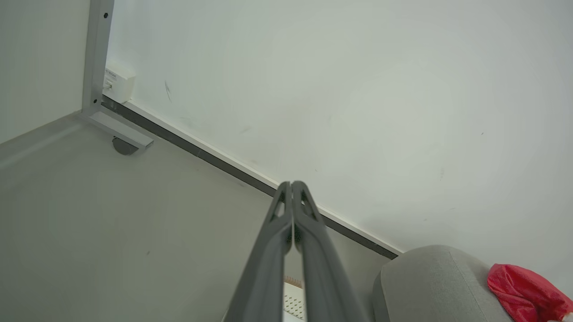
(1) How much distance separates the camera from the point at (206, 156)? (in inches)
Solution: Approx. 31.0 inches
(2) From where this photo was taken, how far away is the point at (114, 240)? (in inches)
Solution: Approx. 18.6 inches
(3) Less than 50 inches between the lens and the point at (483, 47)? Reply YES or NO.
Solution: YES
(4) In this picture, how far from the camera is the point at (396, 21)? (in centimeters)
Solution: Approx. 51.8 centimeters
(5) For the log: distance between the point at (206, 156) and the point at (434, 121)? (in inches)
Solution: Approx. 29.7 inches
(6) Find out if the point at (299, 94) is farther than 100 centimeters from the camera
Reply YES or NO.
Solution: NO
